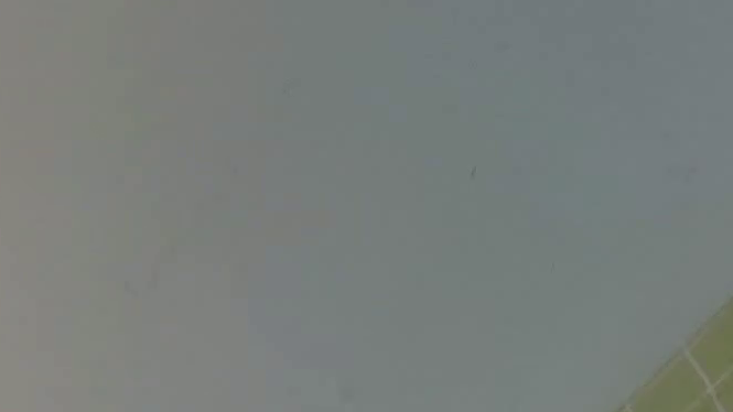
Relative to the camera, the spot at pixel <400, 32> sits at a depth of 540 millimeters.
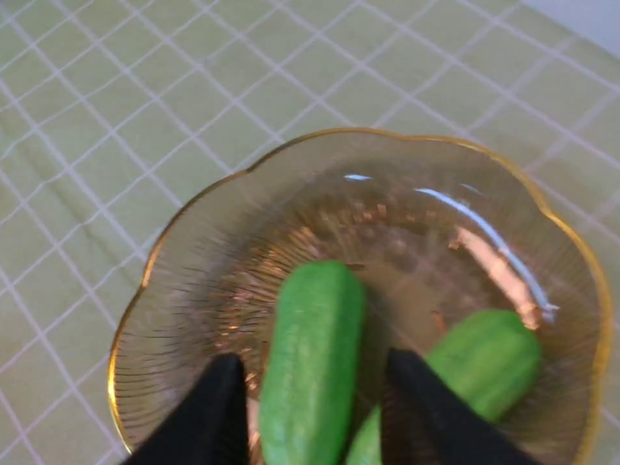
Relative to the camera, the spot at pixel <502, 252> sits at a depth of 313 millimeters.
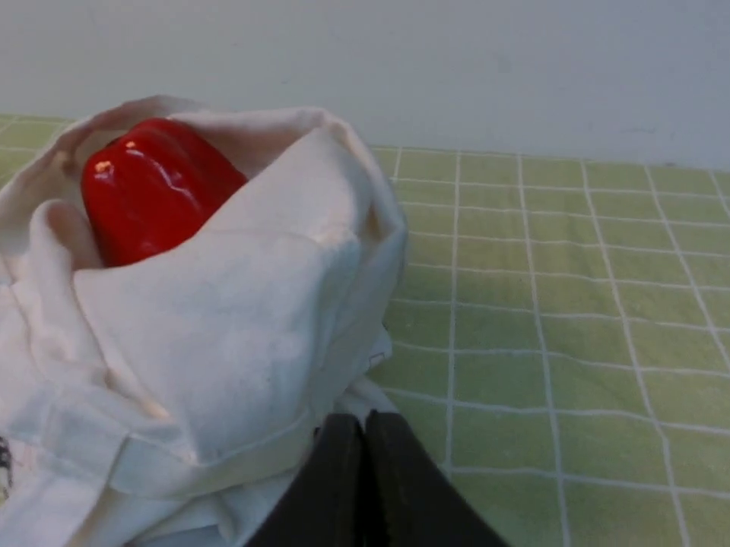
Relative to the camera, the spot at pixel <509, 31> sits at a depth of 518 millimeters.
